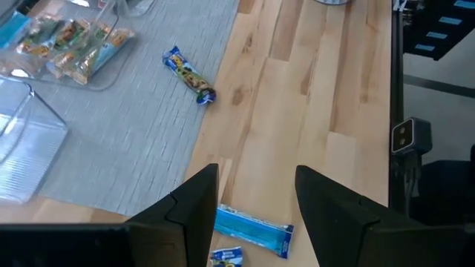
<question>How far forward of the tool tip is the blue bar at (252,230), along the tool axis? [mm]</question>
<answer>153</answer>
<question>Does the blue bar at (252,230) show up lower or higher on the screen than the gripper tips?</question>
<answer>lower</answer>
